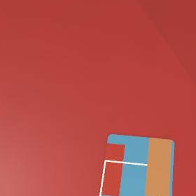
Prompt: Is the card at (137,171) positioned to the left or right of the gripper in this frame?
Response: Right.

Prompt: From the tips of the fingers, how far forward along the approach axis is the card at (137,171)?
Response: Approx. 7.4cm.

